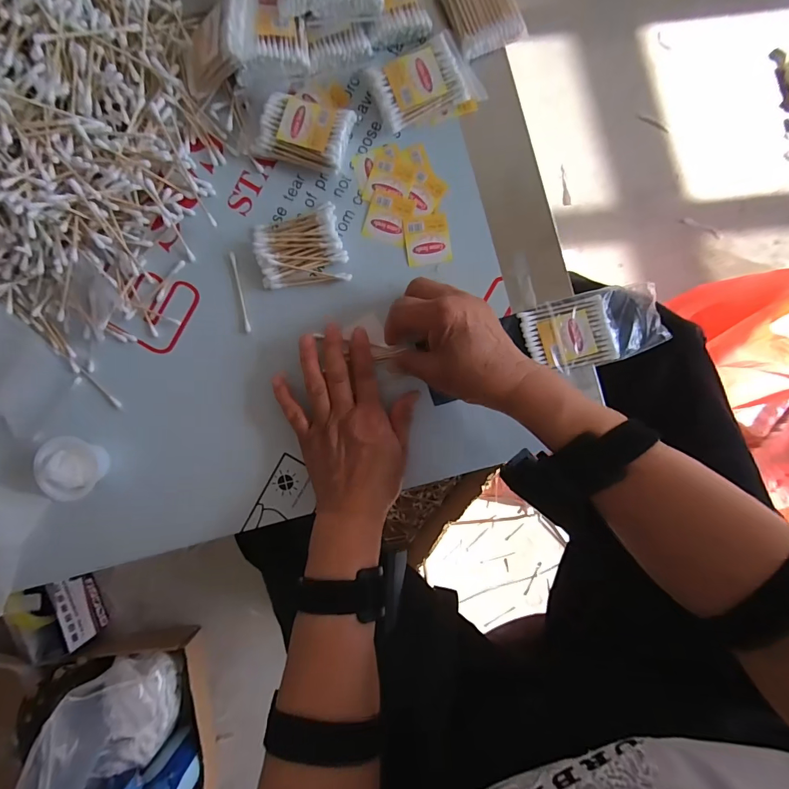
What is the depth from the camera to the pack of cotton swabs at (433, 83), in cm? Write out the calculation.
Opposite edges: (379, 115), (473, 72)
Actual size parallel to the image plane ≈ 9.0 cm
Apparent size = √((473 - 379)² + (115 - 72)²) = 103 px
Focal length ≈ 410 px
Depth = focal length × actual size / apparent size = 410 × 9.0 / 103 = 35.8 cm
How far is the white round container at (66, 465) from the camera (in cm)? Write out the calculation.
Opposite edges: (32, 467), (110, 467)
Actual size parallel to the image plane ≈ 6.8 cm
Apparent size = 110 - 32 = 78 px
Depth = focal length × actual size / apparent size = 410 × 6.8 / 78 = 35.7 cm
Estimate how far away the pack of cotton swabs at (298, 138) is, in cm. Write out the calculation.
Opposite edges: (259, 120), (348, 144)
Actual size parallel to the image plane ≈ 8.1 cm
Apparent size = √((348 - 259)² + (144 - 120)²) = 92 px
Depth = focal length × actual size / apparent size = 410 × 8.1 / 92 = 36.1 cm
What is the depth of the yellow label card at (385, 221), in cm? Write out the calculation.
Opposite edges: (396, 191), (380, 241)
Actual size parallel to the image plane ≈ 4.7 cm
Apparent size = √((396 - 380)² + (241 - 191)²) = 52 px
Depth = focal length × actual size / apparent size = 410 × 4.7 / 52 = 37.1 cm
